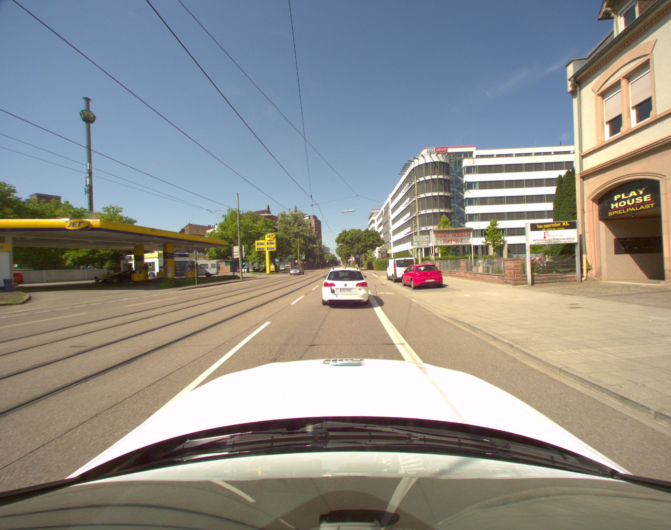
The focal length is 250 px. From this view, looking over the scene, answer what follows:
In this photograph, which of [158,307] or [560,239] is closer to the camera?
[158,307]

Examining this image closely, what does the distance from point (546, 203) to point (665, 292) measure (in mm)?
7189

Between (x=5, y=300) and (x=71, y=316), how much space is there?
32.9ft

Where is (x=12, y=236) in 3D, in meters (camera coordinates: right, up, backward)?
(-27.67, 2.26, -21.17)

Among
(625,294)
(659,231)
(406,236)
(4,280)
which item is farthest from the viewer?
(406,236)

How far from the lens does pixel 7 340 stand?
604 cm

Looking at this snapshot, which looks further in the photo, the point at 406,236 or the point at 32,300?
the point at 406,236

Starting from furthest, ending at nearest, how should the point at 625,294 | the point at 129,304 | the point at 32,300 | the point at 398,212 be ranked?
the point at 398,212 → the point at 32,300 → the point at 129,304 → the point at 625,294

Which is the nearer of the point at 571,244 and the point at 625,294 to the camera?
the point at 625,294

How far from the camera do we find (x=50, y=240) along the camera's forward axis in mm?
24986

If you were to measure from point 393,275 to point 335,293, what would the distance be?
42.8 feet

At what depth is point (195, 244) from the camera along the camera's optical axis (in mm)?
34083

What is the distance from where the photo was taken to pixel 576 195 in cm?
1187

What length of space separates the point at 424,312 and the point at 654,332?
14.9 feet

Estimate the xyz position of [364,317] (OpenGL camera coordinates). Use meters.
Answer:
(0.74, -1.59, -7.47)

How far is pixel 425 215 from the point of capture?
47.2 metres

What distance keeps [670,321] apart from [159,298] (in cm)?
1889

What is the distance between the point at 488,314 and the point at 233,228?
71.6 meters

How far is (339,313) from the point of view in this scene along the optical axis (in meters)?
7.77

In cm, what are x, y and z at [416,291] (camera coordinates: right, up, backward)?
(399, -143, -1313)

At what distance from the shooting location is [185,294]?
51.9 ft

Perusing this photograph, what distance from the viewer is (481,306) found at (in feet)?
25.4

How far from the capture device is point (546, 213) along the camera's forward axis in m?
13.2
